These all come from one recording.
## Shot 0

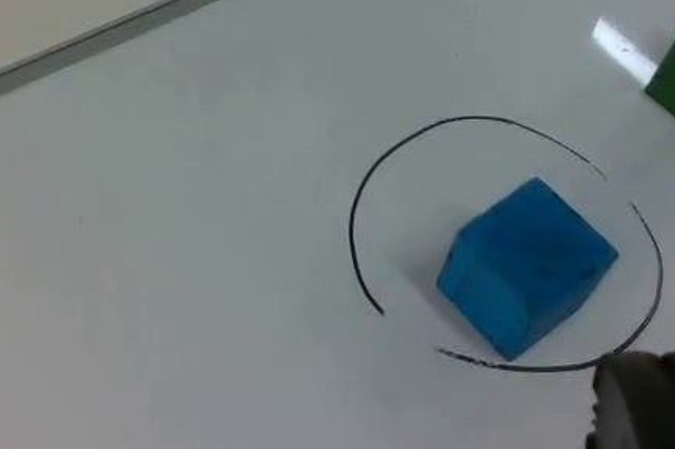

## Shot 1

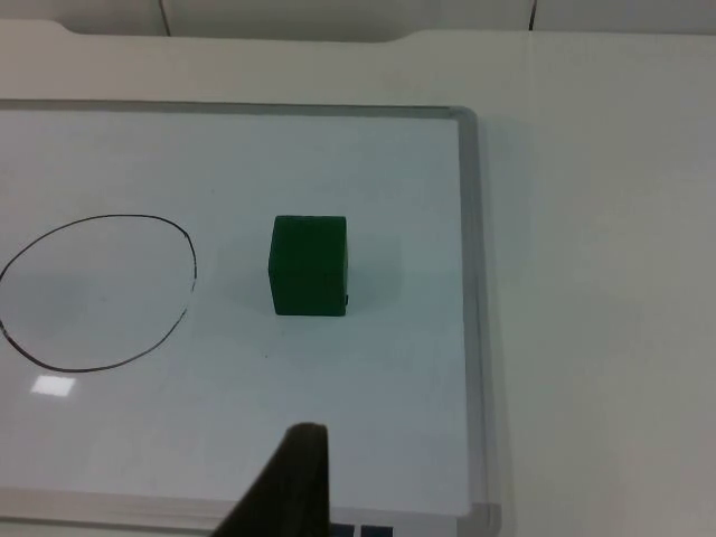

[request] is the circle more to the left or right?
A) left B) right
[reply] A
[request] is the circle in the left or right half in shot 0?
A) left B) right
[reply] B
